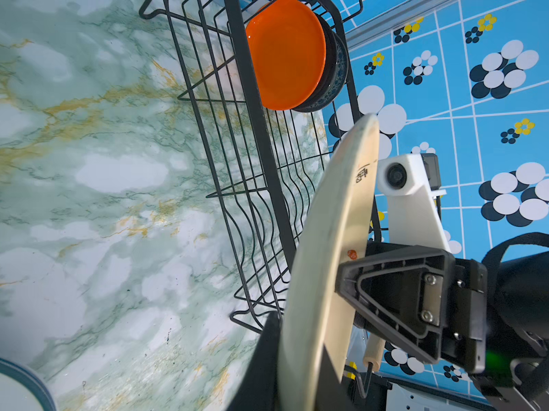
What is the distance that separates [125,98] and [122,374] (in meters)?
0.266

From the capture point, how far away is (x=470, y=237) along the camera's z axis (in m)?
0.589

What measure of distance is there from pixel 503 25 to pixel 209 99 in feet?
2.132

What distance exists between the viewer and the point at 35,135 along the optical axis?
0.200 m

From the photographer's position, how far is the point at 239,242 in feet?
1.241

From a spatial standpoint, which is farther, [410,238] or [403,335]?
[410,238]

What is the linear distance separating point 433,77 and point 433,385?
88.5 cm

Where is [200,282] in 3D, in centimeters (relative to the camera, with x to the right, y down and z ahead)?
(-9.7, 9.4, 31.6)

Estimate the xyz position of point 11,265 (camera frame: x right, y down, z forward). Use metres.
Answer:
(-0.199, 0.042, 0.187)

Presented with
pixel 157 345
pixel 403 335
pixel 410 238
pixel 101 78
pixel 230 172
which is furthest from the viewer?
pixel 230 172

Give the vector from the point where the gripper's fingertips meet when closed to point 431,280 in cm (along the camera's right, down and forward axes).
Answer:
(9.4, -0.1, 4.5)

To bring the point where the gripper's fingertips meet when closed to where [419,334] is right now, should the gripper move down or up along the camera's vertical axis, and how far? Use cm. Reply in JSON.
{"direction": "down", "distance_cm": 2.7}

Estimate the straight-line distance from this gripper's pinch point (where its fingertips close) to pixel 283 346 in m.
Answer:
0.030

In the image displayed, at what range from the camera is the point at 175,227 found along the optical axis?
29.3 cm

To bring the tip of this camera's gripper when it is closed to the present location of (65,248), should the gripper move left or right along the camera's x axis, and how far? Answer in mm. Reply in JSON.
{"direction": "left", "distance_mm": 186}

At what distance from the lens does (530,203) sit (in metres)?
0.501

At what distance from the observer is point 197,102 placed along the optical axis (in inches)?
12.97

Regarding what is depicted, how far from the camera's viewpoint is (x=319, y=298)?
6.5 centimetres

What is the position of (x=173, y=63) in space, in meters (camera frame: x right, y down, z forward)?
(-0.133, -0.178, 0.304)

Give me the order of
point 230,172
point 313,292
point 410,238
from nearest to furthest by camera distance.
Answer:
point 313,292 → point 410,238 → point 230,172

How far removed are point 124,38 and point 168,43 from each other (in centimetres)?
5.8

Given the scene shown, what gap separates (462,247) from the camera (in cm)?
60.6

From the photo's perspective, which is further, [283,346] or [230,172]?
[230,172]

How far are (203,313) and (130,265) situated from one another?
115 mm

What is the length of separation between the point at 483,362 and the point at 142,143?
343 mm

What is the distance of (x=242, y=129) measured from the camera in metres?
0.403

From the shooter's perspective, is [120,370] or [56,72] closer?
[56,72]
